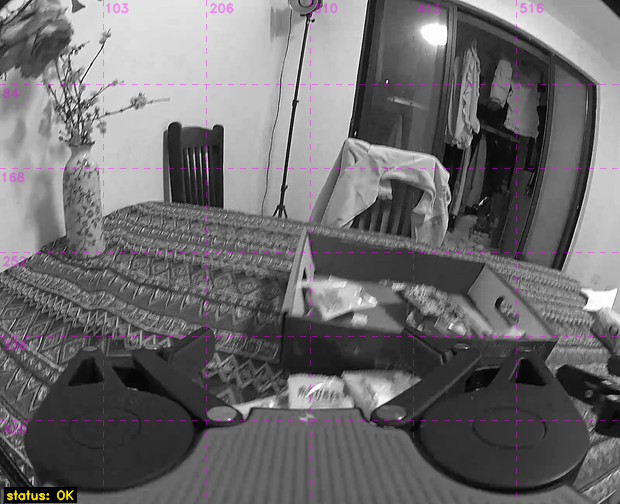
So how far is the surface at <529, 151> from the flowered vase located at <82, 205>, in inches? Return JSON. {"answer_in": 170.1}
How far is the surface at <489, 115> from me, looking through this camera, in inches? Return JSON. {"answer_in": 92.8}
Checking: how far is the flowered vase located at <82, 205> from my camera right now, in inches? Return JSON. {"answer_in": 13.9}
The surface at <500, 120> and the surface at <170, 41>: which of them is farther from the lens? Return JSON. {"answer": "surface at <500, 120>"}
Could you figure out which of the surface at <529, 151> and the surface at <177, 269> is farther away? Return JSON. {"answer": "surface at <529, 151>"}
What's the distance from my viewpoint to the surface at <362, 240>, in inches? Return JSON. {"answer_in": 26.0}
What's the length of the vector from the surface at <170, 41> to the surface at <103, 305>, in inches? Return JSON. {"answer_in": 30.8}
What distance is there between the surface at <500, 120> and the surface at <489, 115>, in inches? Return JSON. {"answer_in": 6.7}
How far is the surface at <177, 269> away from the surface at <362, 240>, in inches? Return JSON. {"answer_in": 16.2}
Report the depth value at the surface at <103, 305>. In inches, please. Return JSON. {"answer_in": 11.2}
